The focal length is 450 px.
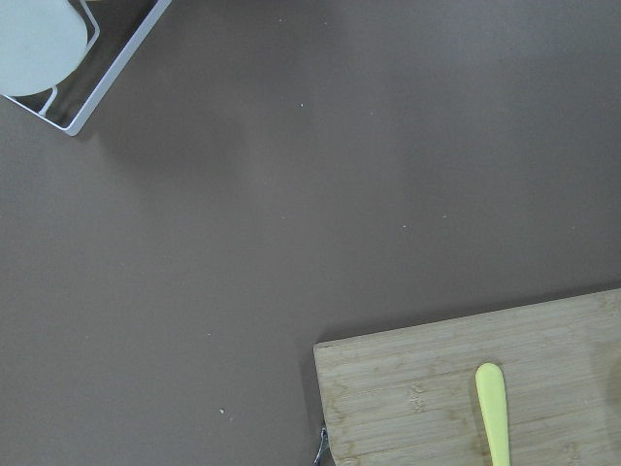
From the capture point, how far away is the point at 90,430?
344mm

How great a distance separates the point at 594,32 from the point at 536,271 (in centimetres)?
23.1

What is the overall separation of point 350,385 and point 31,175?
30.4 cm

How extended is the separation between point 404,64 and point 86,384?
371 mm

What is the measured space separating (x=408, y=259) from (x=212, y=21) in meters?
0.264

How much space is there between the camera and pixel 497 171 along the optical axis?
39.2cm

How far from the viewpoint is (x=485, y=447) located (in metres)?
0.348

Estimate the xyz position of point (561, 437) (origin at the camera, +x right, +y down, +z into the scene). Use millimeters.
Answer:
(197, 159, 353)

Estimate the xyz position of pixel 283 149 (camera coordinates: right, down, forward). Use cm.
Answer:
(-2.3, -7.2, 38.0)

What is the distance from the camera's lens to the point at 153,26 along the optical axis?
38.4 cm

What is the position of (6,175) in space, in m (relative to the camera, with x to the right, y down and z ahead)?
(-0.245, -0.049, 0.361)

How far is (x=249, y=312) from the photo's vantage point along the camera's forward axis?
0.363 meters

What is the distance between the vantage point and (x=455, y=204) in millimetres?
385

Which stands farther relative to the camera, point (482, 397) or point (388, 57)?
point (388, 57)

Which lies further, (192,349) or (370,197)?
(370,197)

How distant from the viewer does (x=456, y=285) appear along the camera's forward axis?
1.237 ft

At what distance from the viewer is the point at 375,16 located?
400 mm

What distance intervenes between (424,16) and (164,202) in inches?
11.02

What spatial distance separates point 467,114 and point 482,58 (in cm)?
5.4

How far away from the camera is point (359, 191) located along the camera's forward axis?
14.98 inches
